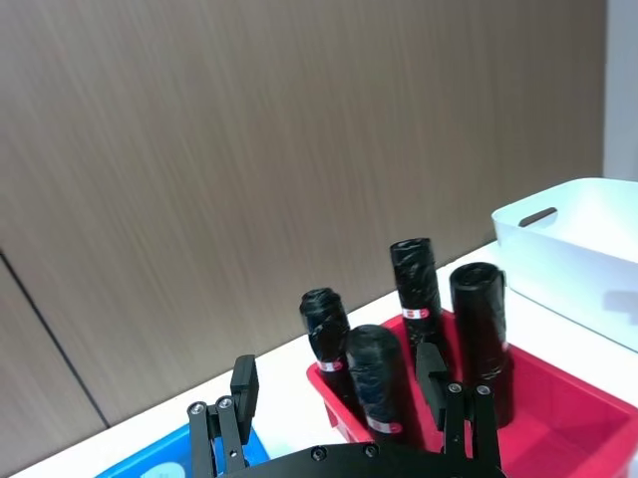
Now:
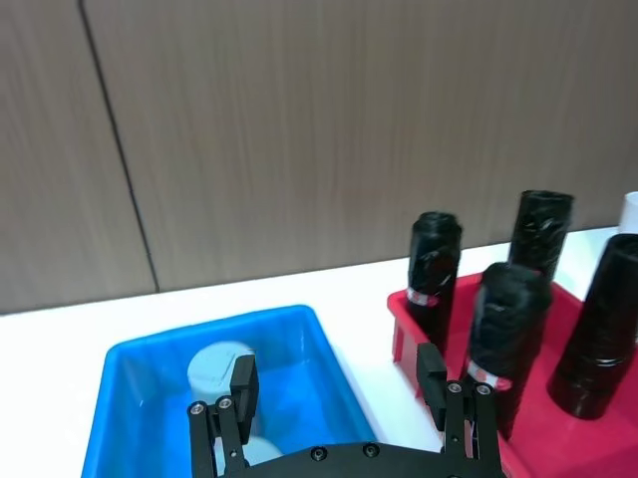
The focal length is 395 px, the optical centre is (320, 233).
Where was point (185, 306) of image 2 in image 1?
[137, 433]
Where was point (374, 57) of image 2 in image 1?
[244, 164]
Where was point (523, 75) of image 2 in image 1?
[379, 139]
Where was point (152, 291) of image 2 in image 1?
[101, 428]
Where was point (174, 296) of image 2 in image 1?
[125, 426]
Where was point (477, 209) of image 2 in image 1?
[384, 257]
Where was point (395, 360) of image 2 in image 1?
[333, 426]
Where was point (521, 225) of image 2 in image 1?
[397, 274]
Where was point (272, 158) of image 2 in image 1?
[182, 273]
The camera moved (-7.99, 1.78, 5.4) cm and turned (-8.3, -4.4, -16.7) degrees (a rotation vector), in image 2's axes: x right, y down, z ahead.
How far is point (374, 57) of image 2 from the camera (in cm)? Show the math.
In image 1: (244, 164)
Lens distortion: small
Corrected for the turn = (244, 164) rotated by (8.3, 4.4, 16.7) degrees = (304, 89)
Parallax in x = 304 - 374 = -70 px
Pixels from centre = 304 - 320 = -16 px
Depth = (focal length * move right - pixels from centre * move ahead) / parallax = (395 * (-7.99) - (-16) * 5.4) / (-70) = (-3156.05 - (-86.4)) / (-70) = -3069.65 / (-70) = 43.9 cm
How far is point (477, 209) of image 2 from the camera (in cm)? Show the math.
In image 1: (384, 257)
Lens distortion: small
Corrected for the turn = (384, 257) rotated by (8.3, 4.4, 16.7) degrees = (414, 222)
Parallax in x = 414 - 477 = -63 px
Pixels from centre = 414 - 320 = 94 px
Depth = (focal length * move right - pixels from centre * move ahead) / parallax = (395 * (-7.99) - 94 * 5.4) / (-63) = (-3156.05 - 507.6) / (-63) = -3663.65 / (-63) = 58.2 cm
